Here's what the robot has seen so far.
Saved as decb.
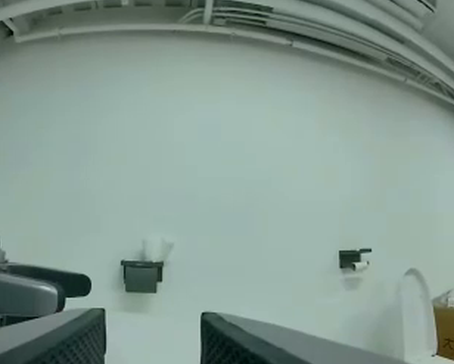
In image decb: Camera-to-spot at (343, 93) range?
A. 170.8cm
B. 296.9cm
A
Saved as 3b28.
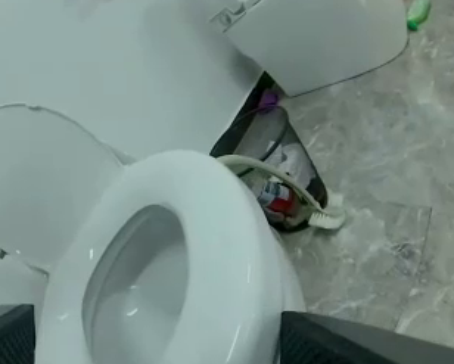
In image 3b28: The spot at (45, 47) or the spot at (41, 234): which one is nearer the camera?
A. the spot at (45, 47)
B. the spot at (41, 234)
B
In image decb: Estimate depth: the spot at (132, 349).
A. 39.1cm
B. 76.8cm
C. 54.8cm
B
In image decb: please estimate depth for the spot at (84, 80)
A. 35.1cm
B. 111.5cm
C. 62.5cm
B
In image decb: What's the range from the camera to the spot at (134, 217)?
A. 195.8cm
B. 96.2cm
B
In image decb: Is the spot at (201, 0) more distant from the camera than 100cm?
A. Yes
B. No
A
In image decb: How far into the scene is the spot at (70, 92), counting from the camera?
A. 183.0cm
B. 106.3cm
B
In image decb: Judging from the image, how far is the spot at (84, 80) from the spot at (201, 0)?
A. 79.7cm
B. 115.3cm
B
